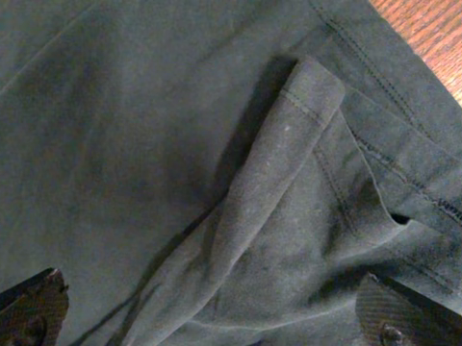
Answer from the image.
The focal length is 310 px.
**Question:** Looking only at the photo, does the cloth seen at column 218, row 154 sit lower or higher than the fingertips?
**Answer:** higher

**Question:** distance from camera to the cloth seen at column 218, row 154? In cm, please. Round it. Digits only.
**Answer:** 21

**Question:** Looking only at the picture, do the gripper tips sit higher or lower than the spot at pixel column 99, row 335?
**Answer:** higher

